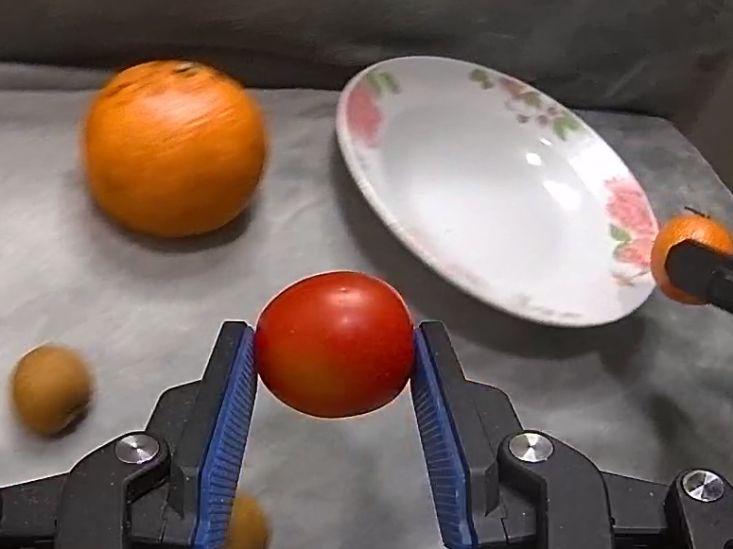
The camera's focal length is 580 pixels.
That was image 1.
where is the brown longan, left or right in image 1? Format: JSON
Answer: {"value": "left"}
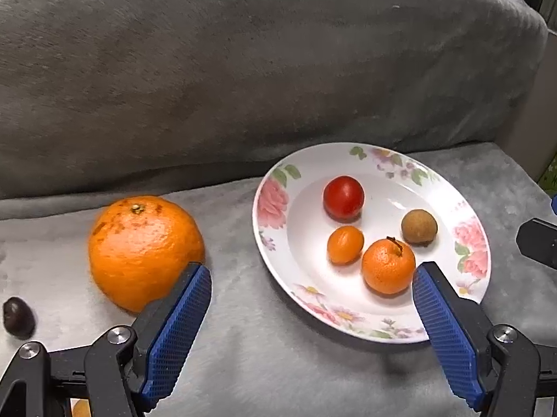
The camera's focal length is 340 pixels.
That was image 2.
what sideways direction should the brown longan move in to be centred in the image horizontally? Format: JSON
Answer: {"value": "left"}
